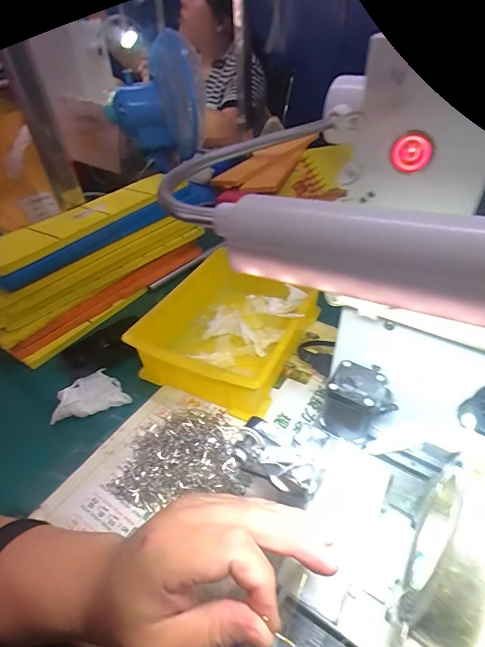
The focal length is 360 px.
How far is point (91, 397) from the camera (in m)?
0.417
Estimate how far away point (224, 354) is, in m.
0.445
